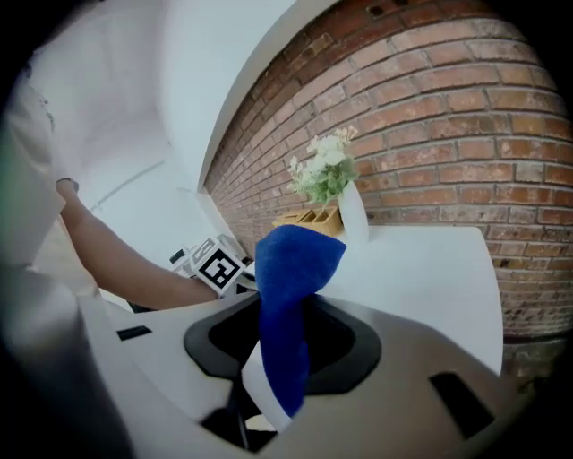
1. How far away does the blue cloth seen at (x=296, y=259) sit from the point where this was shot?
~4.2 in
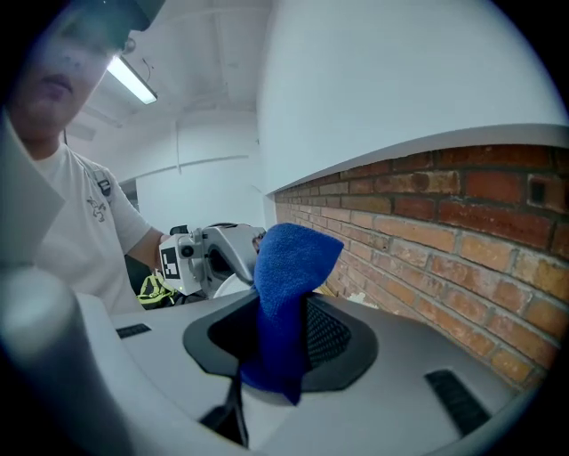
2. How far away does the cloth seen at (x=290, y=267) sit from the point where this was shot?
~3.8 in
